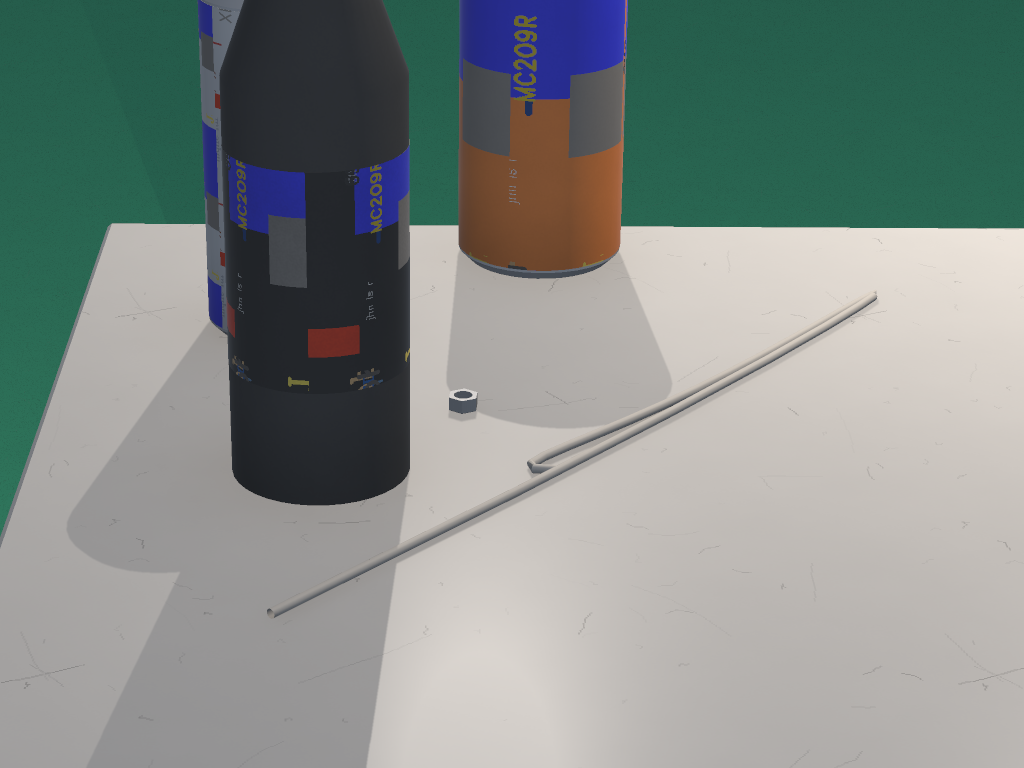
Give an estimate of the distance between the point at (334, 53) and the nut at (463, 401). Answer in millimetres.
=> 166 millimetres
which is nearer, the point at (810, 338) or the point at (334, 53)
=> The point at (334, 53)
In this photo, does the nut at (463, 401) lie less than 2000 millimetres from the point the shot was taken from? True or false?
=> True
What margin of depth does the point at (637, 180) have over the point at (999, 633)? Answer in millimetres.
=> 2767 millimetres
